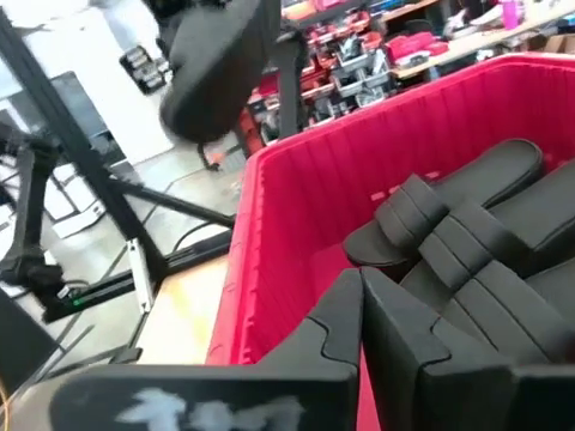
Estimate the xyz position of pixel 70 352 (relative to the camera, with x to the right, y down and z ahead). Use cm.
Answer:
(-140.1, 89.0, 261.3)

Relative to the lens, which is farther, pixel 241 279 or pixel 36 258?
pixel 36 258

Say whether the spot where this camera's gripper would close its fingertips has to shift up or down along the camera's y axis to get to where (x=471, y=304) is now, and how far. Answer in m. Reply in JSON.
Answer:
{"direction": "down", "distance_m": 0.052}

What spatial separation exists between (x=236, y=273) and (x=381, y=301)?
0.24 m

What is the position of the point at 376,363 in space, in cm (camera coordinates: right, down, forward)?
(1.9, 3.2, 8.3)

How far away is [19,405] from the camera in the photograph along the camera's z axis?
232.5cm

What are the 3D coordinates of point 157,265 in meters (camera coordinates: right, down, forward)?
(-0.273, 0.106, 0.846)

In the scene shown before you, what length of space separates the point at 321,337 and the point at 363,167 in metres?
0.57

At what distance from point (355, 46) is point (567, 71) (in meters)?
1.92

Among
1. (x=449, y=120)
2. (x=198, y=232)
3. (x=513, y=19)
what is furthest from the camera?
(x=513, y=19)

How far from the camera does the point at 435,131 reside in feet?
1.93

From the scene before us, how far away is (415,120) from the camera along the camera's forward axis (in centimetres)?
58.3

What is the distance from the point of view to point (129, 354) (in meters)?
0.65

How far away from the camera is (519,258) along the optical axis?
31.9 centimetres

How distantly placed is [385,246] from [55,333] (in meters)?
2.97

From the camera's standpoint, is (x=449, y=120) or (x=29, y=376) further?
(x=29, y=376)

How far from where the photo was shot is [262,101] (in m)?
2.50

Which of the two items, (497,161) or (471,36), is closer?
(497,161)

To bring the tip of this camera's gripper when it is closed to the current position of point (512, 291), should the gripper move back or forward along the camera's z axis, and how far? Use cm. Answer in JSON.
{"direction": "forward", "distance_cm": 17.0}

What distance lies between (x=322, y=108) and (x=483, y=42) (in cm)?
100.1

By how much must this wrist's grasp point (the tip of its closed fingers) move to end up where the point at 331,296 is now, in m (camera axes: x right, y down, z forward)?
(-0.010, -0.002, -0.025)

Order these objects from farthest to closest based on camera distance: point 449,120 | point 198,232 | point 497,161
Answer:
1. point 198,232
2. point 449,120
3. point 497,161

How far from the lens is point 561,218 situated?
13.02 inches

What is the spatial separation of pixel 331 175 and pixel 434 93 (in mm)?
199

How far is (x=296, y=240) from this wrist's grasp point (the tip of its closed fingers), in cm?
50.1

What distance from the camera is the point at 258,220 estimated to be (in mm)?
407

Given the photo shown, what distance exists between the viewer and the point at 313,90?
2.42 metres
